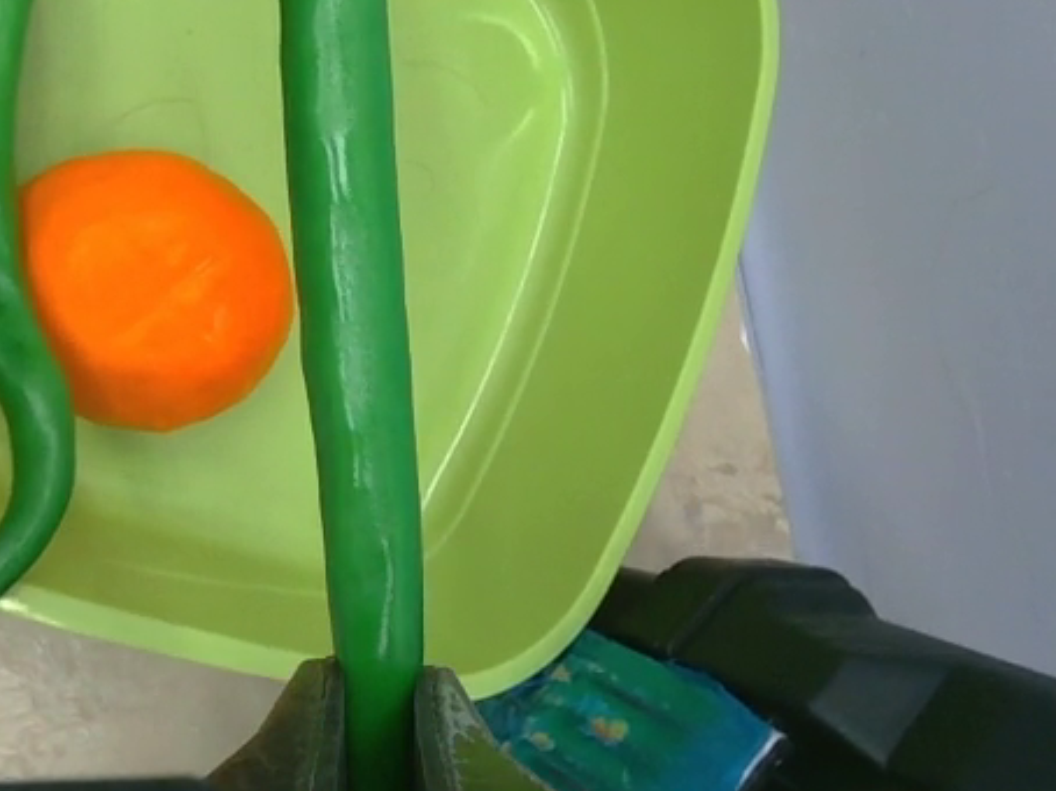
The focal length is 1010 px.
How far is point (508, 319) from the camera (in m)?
0.379
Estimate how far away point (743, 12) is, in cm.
33.1
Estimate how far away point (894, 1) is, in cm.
36.0
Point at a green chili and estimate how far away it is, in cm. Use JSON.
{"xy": [336, 77], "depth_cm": 12.1}
